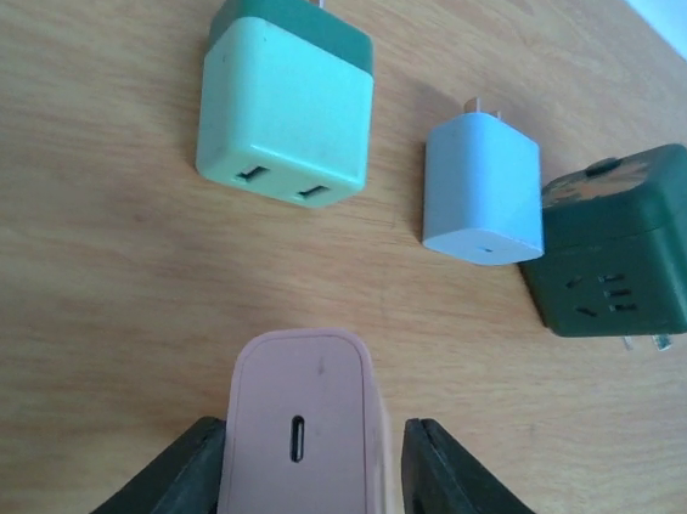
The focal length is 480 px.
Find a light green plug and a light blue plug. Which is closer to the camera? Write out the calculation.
Light green plug: at (288, 108), depth ≈ 11.1 cm
Light blue plug: at (483, 193), depth ≈ 15.2 cm
Depths: 11.1 < 15.2
Closer to the camera: light green plug
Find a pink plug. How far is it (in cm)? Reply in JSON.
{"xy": [300, 462], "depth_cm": 8.2}
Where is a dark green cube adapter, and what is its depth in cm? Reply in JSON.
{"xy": [623, 247], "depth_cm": 16.7}
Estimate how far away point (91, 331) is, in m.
0.104
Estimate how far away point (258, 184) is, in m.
0.122
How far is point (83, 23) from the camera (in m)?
0.111
